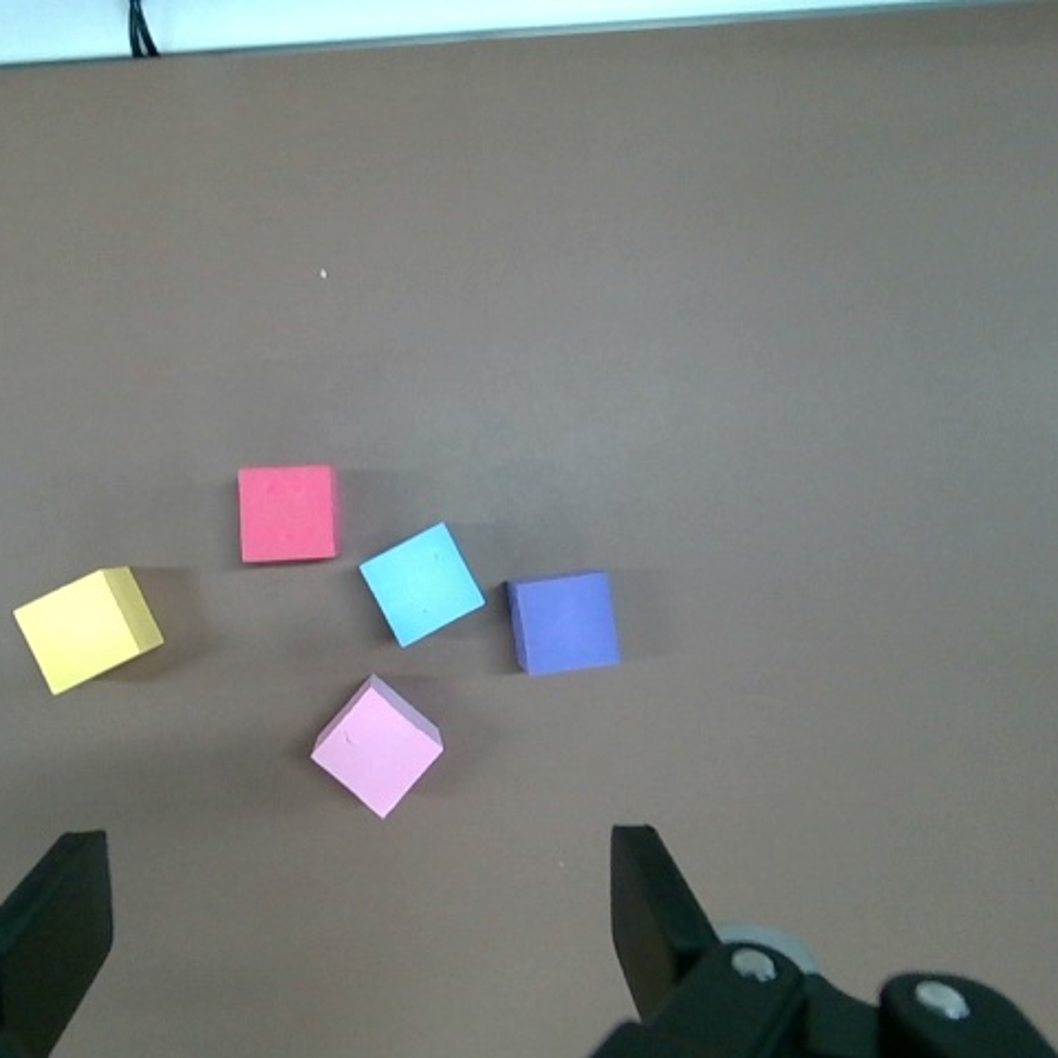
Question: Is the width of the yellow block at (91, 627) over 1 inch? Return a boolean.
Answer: true

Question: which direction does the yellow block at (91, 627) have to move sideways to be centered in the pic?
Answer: right

